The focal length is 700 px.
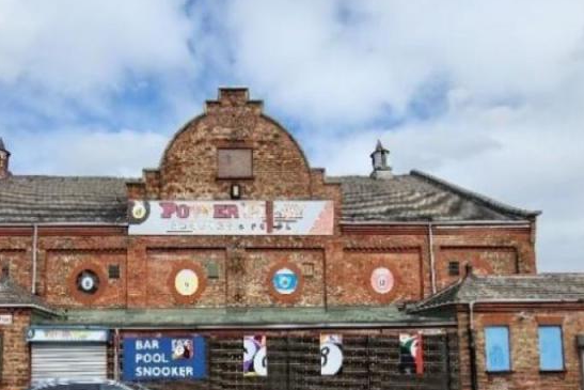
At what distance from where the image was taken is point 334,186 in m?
26.0

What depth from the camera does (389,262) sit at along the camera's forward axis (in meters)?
26.2

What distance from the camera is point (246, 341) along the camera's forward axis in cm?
1852

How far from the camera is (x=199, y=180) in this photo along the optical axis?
2510 centimetres

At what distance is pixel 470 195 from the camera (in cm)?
2904

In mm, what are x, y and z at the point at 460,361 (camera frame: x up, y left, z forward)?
(-4469, -4483, 18868)

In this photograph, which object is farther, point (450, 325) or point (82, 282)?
point (82, 282)

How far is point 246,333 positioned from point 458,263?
36.2ft

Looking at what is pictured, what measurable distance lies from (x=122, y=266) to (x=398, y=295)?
33.5 ft

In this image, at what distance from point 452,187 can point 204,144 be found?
1089 centimetres

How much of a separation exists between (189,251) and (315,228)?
460 cm

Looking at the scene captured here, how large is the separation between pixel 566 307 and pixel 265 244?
9.93m

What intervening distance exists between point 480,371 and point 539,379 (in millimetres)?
1666

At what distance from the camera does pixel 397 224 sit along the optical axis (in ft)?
86.6

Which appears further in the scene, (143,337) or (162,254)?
(162,254)

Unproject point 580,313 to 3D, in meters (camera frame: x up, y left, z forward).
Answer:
(-3.27, -7.82, 19.73)

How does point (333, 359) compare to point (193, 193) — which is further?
point (193, 193)

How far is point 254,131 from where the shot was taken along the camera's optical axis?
26024 millimetres

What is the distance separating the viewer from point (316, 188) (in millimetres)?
25682

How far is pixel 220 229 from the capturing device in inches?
971

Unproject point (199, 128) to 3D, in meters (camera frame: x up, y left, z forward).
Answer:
(2.43, 3.45, 25.72)
